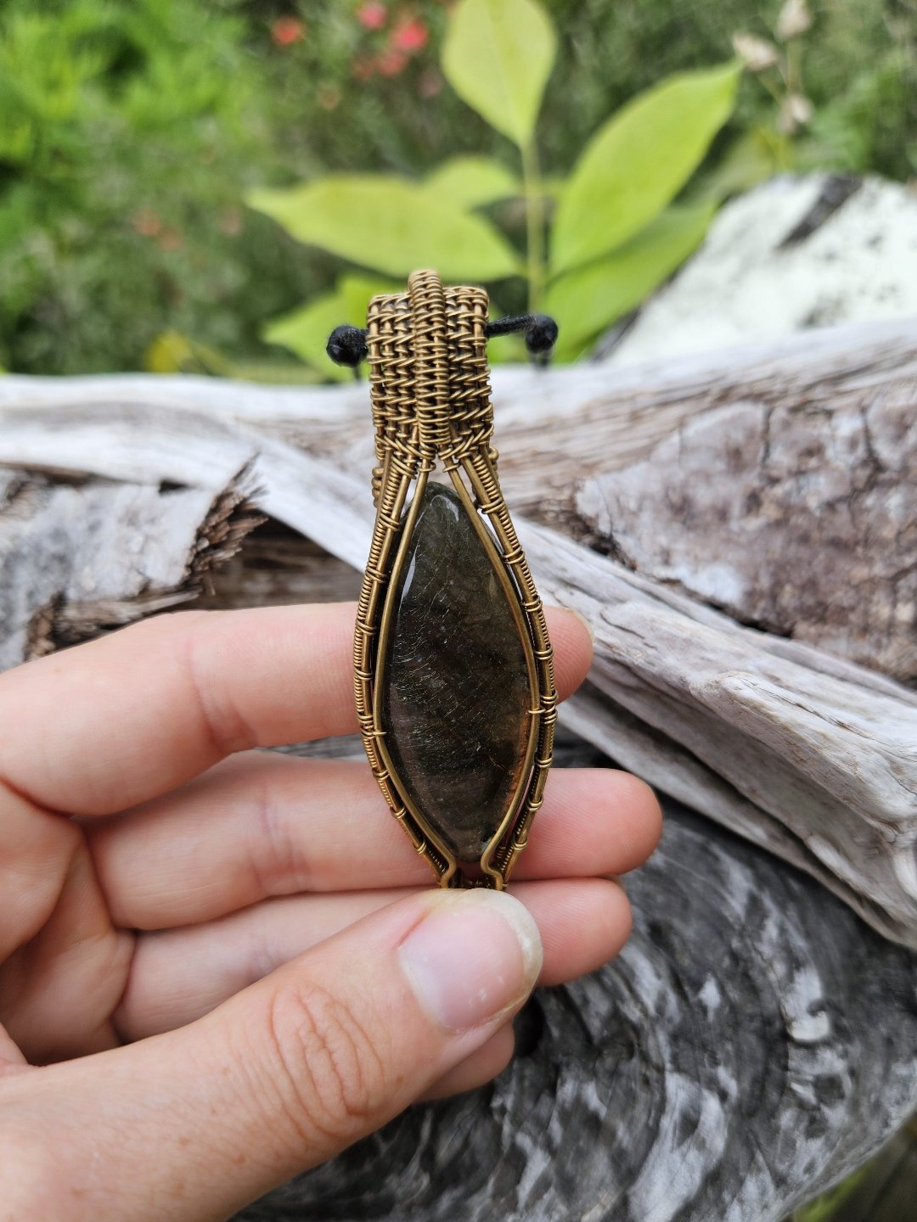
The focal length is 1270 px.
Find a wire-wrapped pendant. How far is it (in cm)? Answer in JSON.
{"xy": [447, 599], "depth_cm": 15.4}
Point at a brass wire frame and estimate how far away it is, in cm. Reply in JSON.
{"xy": [407, 451], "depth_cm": 15.2}
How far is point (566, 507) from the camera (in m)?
0.182
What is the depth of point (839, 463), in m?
0.172
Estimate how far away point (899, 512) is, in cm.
16.8
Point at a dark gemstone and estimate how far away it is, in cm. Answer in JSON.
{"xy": [455, 678], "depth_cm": 15.7}
